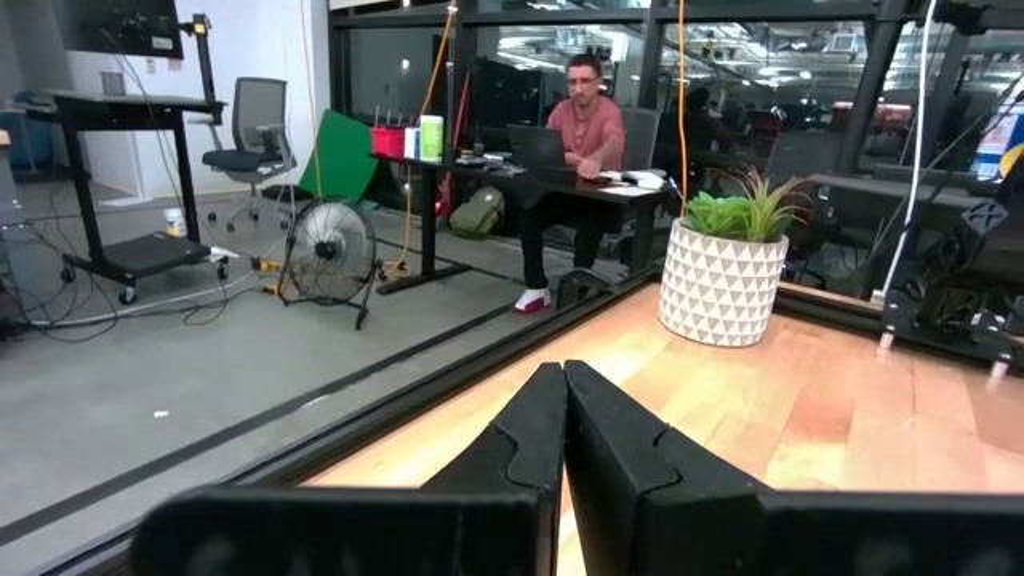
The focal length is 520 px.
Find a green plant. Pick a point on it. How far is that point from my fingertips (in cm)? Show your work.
Where the fingertips would meet: at (564, 384), depth: about 11.0 cm
Green plant: at (752, 216), depth: about 58.0 cm
Forward = object depth - fingertip depth = 58.0 - 11.0 = 47.0 cm
Right of the fingertips: about 25.6 cm
Down from the fingertips: about -10.6 cm
Straight-line distance = sqrt(forward^2 + right^2 + down^2) = sqrt(47.0^2 + 25.6^2 + (-10.6)^2) = 54.6 cm
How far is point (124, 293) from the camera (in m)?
2.598
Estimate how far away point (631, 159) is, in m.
2.450
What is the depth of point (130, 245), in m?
2.779
